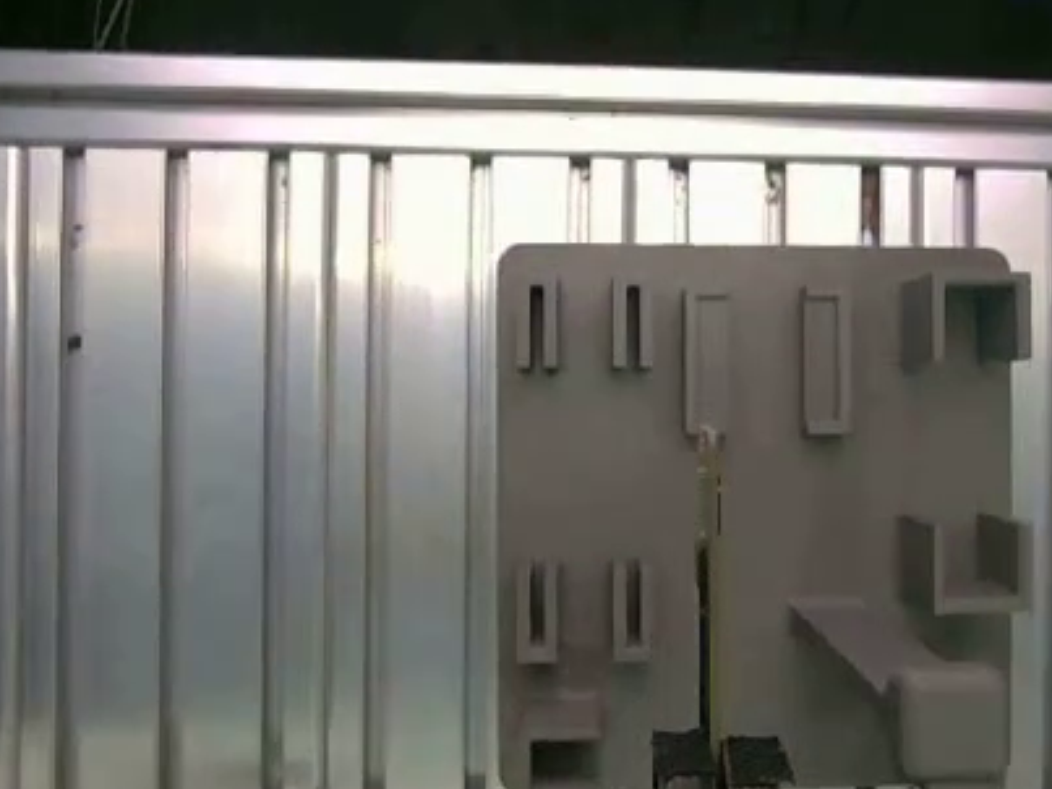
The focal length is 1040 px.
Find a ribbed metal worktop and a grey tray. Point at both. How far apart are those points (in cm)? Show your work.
Ribbed metal worktop: at (210, 529), depth ≈ 40.5 cm
Grey tray: at (601, 500), depth ≈ 40.9 cm
Difference in the image plane ≈ 15.4 cm
Depth difference = 40.9 − 40.5 = 0.4 cm
Distance = √(difference in the image plane² + depth difference²) = √(15.4² + 0.4²) = 15.4 cm
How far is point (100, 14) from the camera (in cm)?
121.4
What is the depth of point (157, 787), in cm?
40.3
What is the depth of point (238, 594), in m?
0.41
